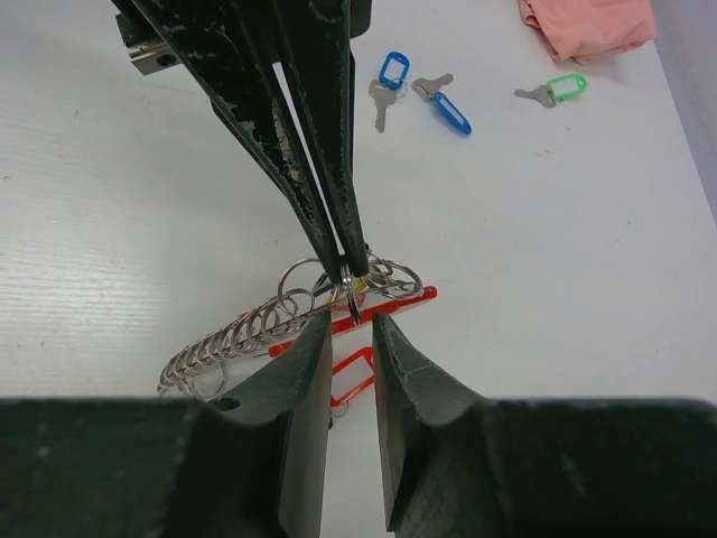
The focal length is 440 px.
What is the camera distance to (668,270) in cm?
43.9

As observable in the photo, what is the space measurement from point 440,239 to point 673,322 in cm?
25.9

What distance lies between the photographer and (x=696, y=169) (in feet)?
1.712

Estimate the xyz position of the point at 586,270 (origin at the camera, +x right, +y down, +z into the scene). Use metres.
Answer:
(0.208, 0.000, 0.396)

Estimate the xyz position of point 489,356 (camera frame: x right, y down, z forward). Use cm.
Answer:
(9.8, 6.5, 32.6)

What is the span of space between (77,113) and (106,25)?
0.253ft

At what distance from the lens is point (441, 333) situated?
1.044 feet

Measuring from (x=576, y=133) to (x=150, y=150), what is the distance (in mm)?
412

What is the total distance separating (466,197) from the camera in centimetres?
37.1

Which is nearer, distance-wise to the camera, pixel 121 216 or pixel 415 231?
pixel 121 216

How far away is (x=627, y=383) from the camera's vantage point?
36.8cm

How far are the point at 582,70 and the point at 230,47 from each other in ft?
1.755

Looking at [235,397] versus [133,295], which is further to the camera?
[133,295]

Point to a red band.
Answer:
[387, 304]

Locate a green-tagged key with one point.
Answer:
[564, 86]

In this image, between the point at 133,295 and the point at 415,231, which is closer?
the point at 133,295

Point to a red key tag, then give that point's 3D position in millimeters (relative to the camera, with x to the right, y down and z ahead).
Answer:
(353,374), at (-3, 68, 283)

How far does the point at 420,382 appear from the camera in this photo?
8.7 centimetres

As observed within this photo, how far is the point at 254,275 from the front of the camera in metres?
0.282

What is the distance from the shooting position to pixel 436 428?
0.044m
